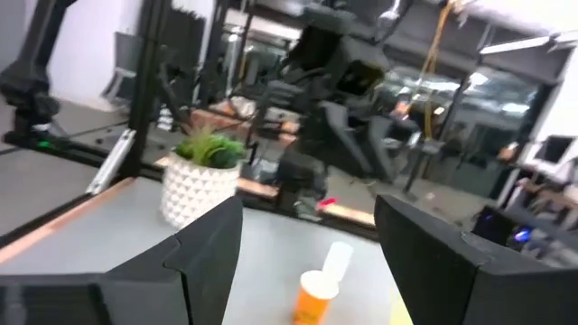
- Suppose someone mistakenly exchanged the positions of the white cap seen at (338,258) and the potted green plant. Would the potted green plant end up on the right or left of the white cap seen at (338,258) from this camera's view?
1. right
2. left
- 1
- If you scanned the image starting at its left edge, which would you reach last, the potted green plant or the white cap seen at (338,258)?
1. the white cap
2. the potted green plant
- 1
